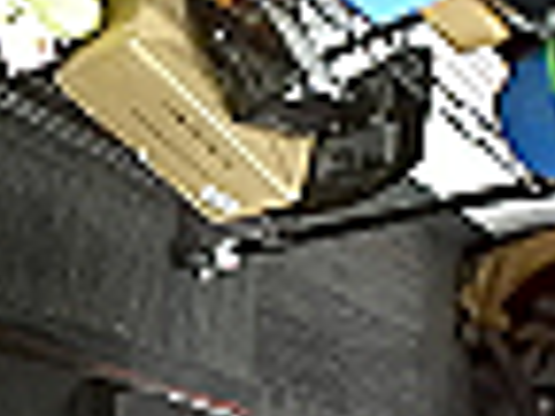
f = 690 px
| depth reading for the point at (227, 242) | 120.2 cm |
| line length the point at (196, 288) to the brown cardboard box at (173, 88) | 53.7 cm |
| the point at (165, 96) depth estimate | 79.3 cm |
